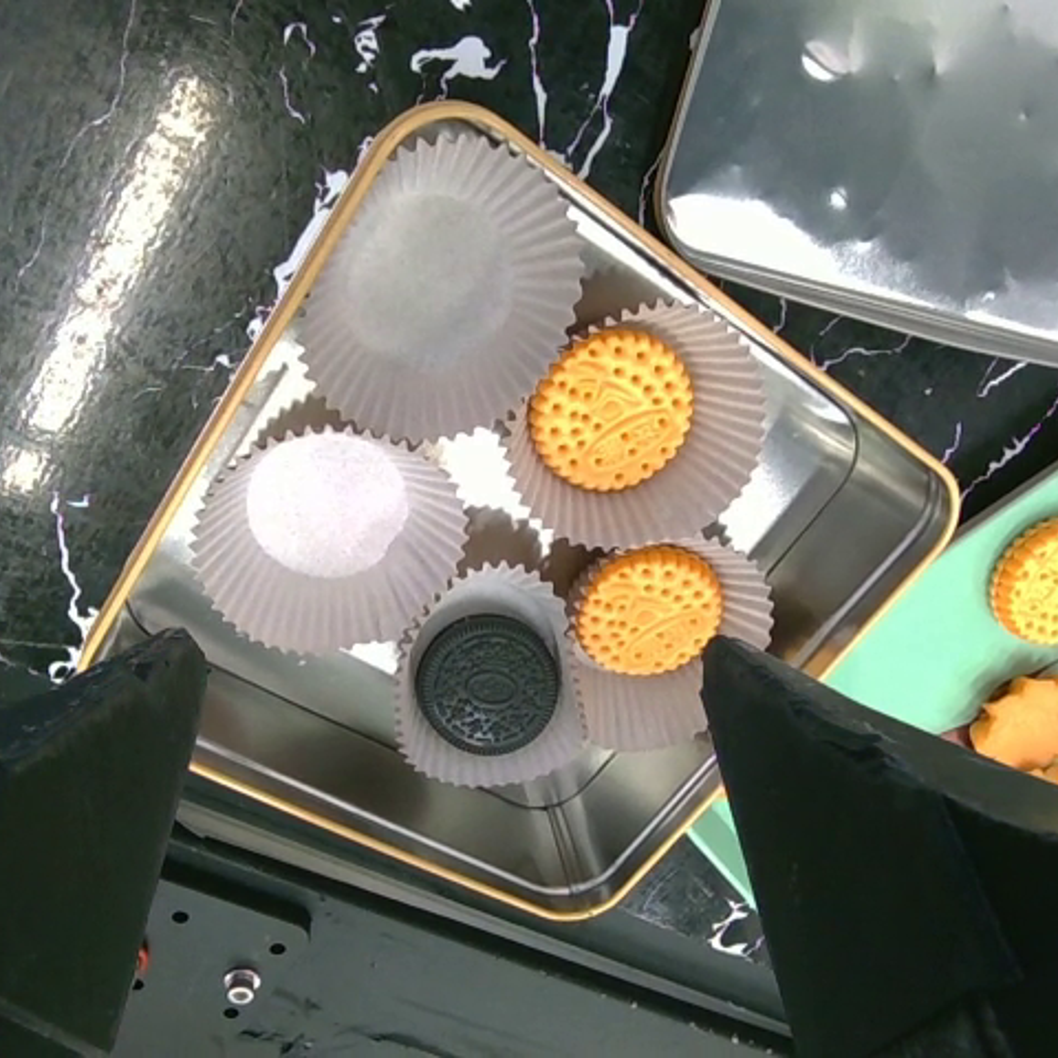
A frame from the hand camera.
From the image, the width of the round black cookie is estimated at 48 mm.
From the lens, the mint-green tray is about 315 mm away.
